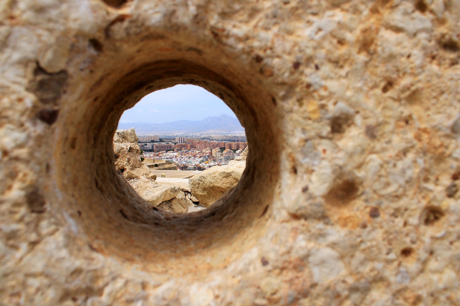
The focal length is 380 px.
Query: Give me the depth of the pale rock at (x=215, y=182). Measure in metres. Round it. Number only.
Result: 4.6
